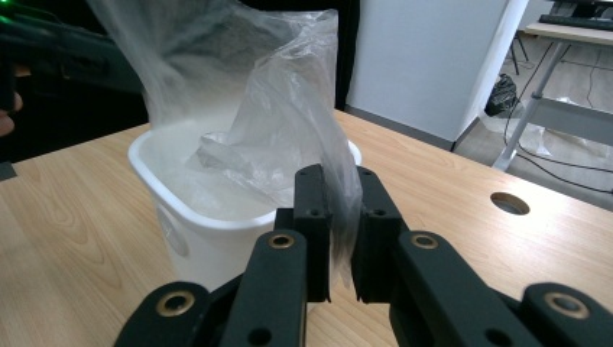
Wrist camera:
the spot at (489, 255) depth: 353 mm
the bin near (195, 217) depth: 147 mm
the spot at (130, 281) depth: 294 mm
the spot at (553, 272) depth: 338 mm
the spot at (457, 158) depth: 532 mm
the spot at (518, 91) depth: 2275 mm
